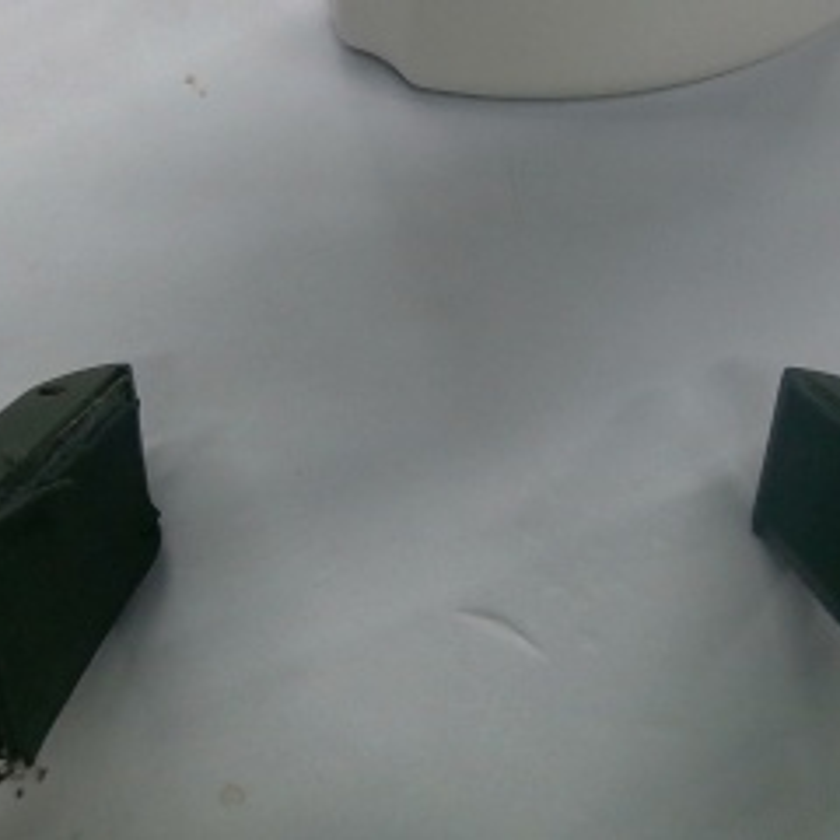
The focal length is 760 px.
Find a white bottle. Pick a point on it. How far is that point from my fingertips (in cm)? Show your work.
Where the fingertips would meet: at (474, 433), depth ≈ 11.2 cm
White bottle: at (484, 47), depth ≈ 12.8 cm
Forward = object depth − fingertip depth = 12.8 − 11.2 = 1.6 cm
Right of the fingertips ≈ 0.3 cm
Down from the fingertips ≈ -6.5 cm
Total distance = √(forward² + right² + down²) = √(1.6² + 0.3² + (-6.5)²) = 6.7 cm
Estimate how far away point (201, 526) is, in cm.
10.2
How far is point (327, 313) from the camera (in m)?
0.116
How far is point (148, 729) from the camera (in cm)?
9.1
